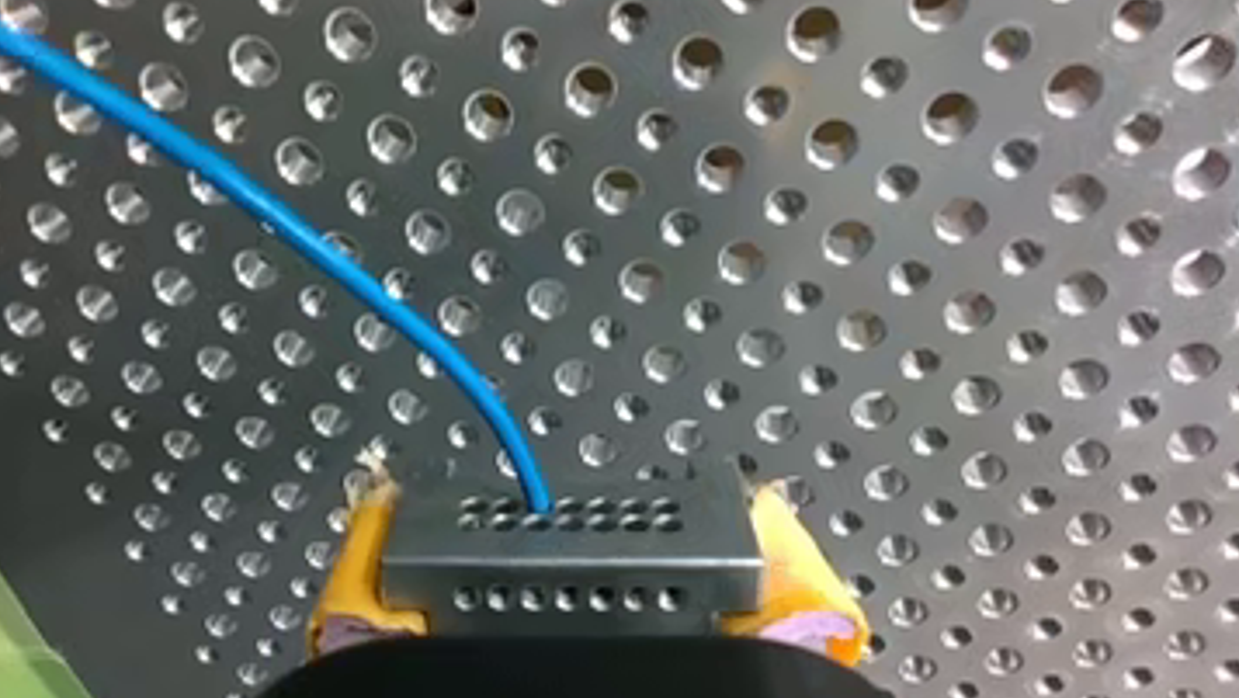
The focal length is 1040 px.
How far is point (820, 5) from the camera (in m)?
0.176
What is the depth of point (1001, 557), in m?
0.239
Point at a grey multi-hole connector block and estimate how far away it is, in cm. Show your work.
Pixel: (626, 564)
Opposite edges: (386, 554), (757, 549)
Size in the image = √((757 - 386)² + (554 - 549)²) = 371 px
Actual size ≈ 4.0 cm
Distance = focal length × actual size / size in the image = 1040 × 4.0 / 371 = 11.2 cm
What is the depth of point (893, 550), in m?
0.245
